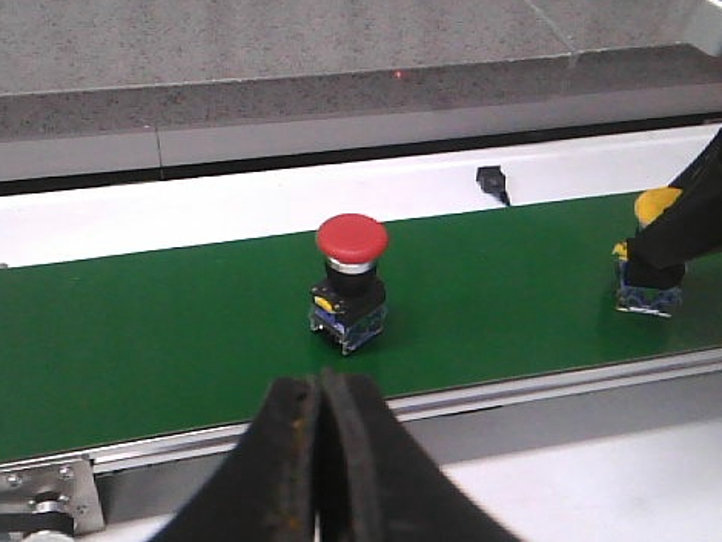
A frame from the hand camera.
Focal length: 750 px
Input: How far are the point at x=589, y=234 and the point at x=192, y=200 from each other?
(A) 33 cm (B) 15 cm (C) 70 cm (D) 7 cm
Output: (A)
Input: distance from camera to the point at x=194, y=475?
(A) 183 cm (B) 45 cm (C) 90 cm
Output: (B)
Input: Checking: how far is the point at x=294, y=86 from the point at x=347, y=5?
(A) 15 cm (B) 32 cm (C) 3 cm (D) 7 cm
Output: (A)
